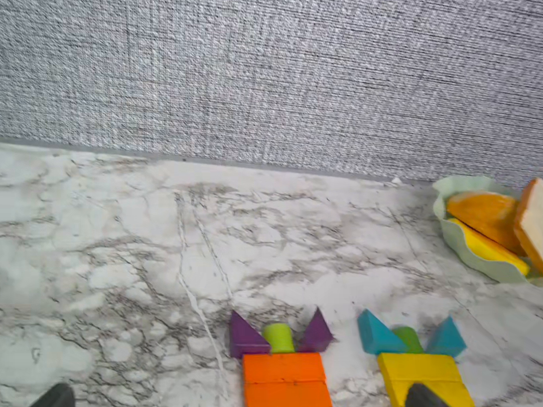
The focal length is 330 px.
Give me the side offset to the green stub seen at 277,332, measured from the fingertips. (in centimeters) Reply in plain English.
The left/right displacement of the green stub seen at 277,332 relative to the tool tip is 5.1 cm right.
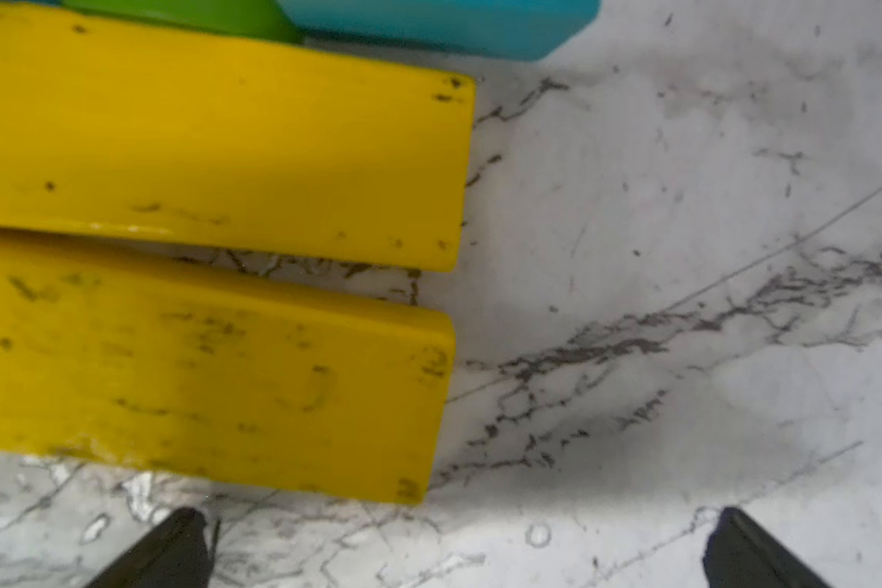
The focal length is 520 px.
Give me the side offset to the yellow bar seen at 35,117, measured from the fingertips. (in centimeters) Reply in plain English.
The left/right displacement of the yellow bar seen at 35,117 relative to the tool tip is 6.0 cm left.
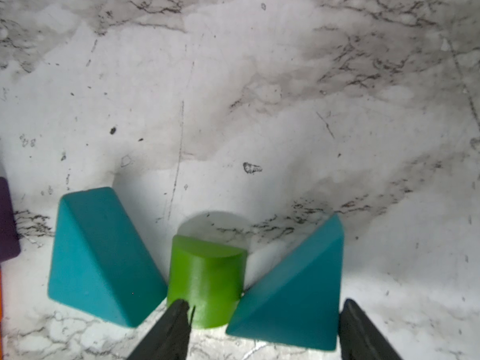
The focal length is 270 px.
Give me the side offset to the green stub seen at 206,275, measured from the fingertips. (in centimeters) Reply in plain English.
The left/right displacement of the green stub seen at 206,275 relative to the tool tip is 2.6 cm left.
